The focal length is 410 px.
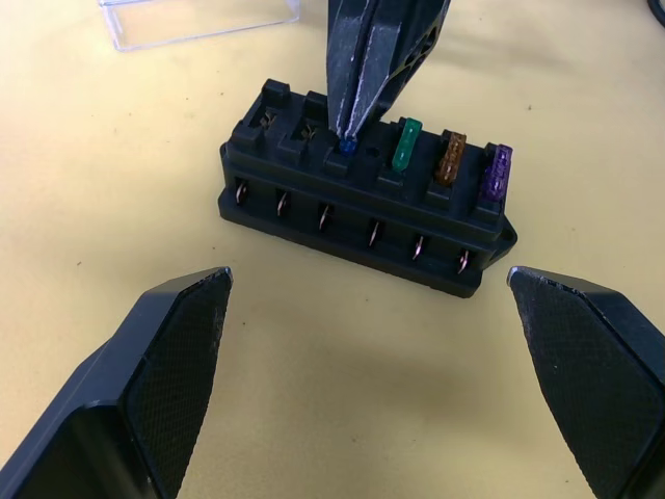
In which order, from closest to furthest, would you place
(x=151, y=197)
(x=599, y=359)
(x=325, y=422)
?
(x=599, y=359) → (x=325, y=422) → (x=151, y=197)

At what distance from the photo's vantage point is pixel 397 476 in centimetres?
10.9

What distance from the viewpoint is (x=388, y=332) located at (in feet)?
0.438

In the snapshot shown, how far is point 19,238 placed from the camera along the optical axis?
13.4 centimetres

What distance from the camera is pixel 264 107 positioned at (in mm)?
139

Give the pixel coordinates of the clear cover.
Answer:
(198, 17)

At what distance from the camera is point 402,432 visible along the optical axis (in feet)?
0.376

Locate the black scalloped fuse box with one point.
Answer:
(364,213)

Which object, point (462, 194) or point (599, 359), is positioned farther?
point (462, 194)

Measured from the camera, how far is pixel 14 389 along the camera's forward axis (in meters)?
0.110

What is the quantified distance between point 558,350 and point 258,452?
0.078m

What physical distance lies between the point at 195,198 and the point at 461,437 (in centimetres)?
11.8

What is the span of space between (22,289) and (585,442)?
15.3 centimetres

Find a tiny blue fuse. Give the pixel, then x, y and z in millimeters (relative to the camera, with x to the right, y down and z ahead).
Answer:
[348, 146], at (5, -32, 129)

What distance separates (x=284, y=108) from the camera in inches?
5.46

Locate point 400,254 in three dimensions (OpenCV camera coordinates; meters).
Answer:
(0.023, 0.002, 0.141)

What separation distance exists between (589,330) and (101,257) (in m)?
0.137

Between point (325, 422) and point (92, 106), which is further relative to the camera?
point (92, 106)

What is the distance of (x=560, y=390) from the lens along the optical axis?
0.265 ft

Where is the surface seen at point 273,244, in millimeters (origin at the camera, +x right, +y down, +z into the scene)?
(-21, -1, 147)
